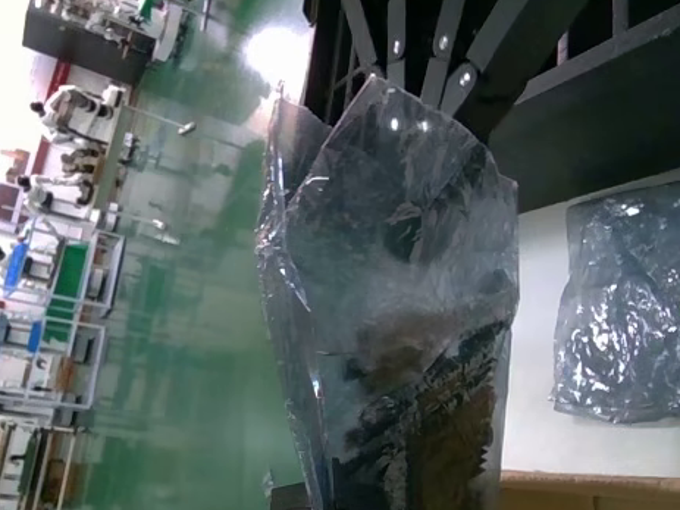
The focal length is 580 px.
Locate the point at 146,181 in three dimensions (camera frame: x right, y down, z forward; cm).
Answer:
(-216.1, -81.7, 630.3)

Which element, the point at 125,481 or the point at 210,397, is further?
the point at 125,481

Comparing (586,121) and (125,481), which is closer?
(586,121)

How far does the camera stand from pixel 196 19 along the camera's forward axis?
6132mm

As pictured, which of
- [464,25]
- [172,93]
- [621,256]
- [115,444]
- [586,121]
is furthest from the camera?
[172,93]

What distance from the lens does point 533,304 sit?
0.504 m

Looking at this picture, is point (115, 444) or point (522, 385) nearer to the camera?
point (522, 385)

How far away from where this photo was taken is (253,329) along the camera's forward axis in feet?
9.896

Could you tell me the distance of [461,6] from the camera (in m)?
0.225

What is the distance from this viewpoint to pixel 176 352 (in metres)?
4.009

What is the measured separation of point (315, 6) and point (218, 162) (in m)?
3.715

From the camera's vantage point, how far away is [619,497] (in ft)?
1.302

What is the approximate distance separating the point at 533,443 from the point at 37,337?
6.274m

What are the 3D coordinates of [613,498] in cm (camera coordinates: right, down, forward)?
(18.8, 16.8, 40.5)

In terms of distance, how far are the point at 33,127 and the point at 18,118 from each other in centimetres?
18.8

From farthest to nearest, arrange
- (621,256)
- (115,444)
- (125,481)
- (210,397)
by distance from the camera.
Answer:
(115,444) > (125,481) > (210,397) > (621,256)

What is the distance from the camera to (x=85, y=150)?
449.3cm

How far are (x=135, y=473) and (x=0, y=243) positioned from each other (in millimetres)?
3667

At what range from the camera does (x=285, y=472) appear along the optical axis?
237.4 cm

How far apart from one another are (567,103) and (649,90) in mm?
44

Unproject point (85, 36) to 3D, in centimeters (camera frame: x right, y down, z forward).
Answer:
(-289.0, -249.1, 638.5)

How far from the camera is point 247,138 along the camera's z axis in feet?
12.602

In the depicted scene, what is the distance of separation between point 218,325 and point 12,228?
167.89 inches
